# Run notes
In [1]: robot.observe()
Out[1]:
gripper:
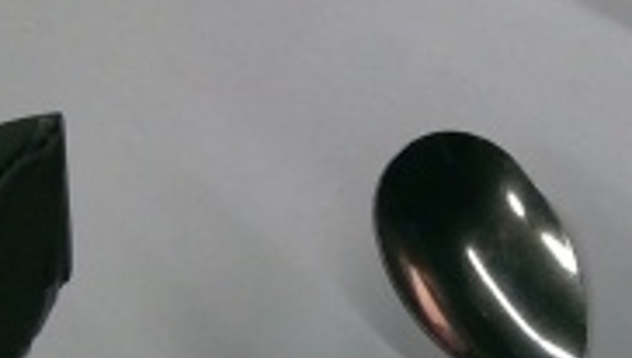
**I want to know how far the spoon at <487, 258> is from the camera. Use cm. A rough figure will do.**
14 cm

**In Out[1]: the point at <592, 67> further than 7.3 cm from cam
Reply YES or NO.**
YES

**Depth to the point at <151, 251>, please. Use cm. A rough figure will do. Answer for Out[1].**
16 cm

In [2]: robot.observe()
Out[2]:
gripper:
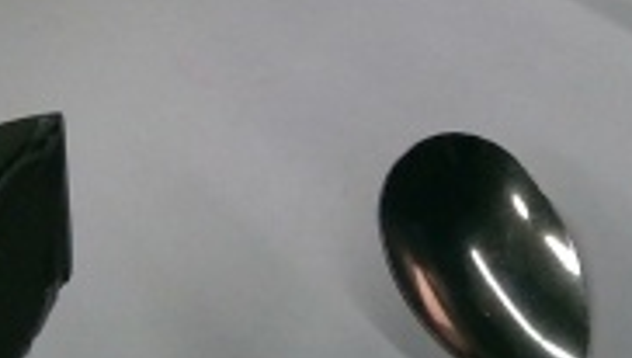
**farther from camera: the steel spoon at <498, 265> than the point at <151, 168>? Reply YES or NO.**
NO

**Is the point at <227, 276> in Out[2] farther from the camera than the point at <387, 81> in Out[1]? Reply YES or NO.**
NO

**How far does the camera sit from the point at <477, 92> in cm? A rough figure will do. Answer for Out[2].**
18 cm

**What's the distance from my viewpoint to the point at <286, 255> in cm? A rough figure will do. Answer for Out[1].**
16 cm

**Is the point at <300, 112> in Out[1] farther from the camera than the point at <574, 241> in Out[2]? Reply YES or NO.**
YES

